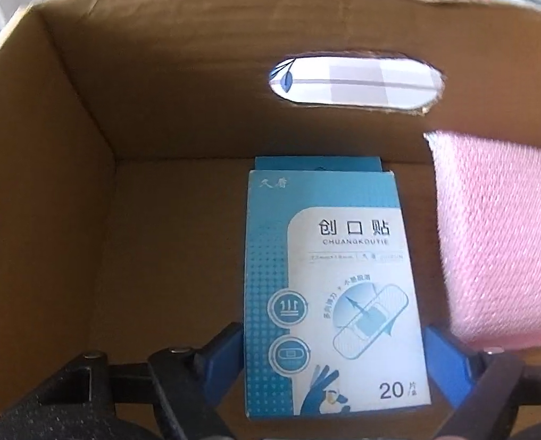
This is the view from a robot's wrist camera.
camera proximity the spot at pixel (38, 96) vs the spot at pixel (357, 187): spot at pixel (38, 96)
camera range to the spot at pixel (133, 49) (centimetres): 16
distance from the spot at pixel (221, 284) to the spot at pixel (357, 187) (centimetres): 9
